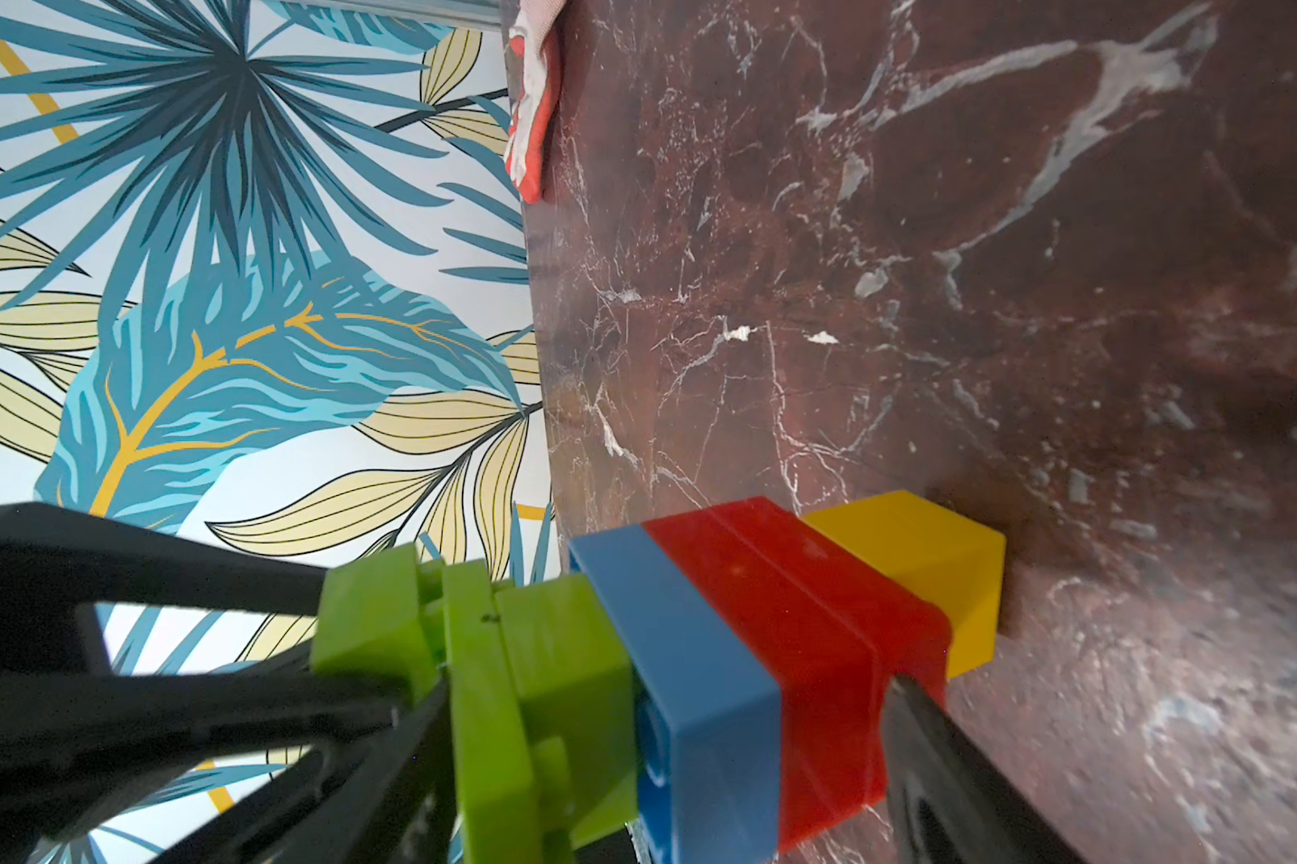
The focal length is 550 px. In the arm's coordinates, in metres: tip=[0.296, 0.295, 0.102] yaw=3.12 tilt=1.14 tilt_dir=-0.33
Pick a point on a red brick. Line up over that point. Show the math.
Red brick: pixel (825, 670)
Going straight down, the gripper lands at: (675, 702)
Gap right in the picture ≈ 0.012 m
Gap up in the picture ≈ 0.006 m
Picture right, in the arm's axes = (cos(yaw), sin(yaw)) = (cos(3.12), sin(3.12)) = (-1.000, 0.022)
Picture up, in the arm's axes = (-sin(yaw), cos(yaw)) = (-0.022, -1.000)
Move = gap right × picture right + gap up × picture up = 0.012 × (-1.000, 0.022) + 0.006 × (-0.022, -1.000) = (-0.012, -0.006) m
New position = tip + move = (0.296, 0.295) + (-0.012, -0.006) = (0.284, 0.289) m
Distance to move = √((-0.012)² + (-0.006)²) = 0.013 m
Lined up already (within 0.02 m)? 0.013 < 0.02, so yes
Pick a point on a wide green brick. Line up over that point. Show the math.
Wide green brick: pixel (488, 720)
Going straight down, the gripper lands at: (675, 702)
Gap right in the picture ≈ -0.002 m
Gap up in the picture ≈ 0.006 m (measured parallel to the ground, though from here the point appears below the landing spot)
Picture right, in the arm's axes = (cos(yaw), sin(yaw)) = (cos(3.12), sin(3.12)) = (-1.000, 0.022)
Picture up, in the arm's axes = (-sin(yaw), cos(yaw)) = (-0.022, -1.000)
Move = gap right × picture right + gap up × picture up = -0.002 × (-1.000, 0.022) + 0.006 × (-0.022, -1.000) = (0.002, -0.006) m
New position = tip + move = (0.296, 0.295) + (0.002, -0.006) = (0.298, 0.289) m
Distance to move = √(0.002² + (-0.006)²) = 0.006 m
Lined up already (within 0.02 m)? 0.006 < 0.02, so yes
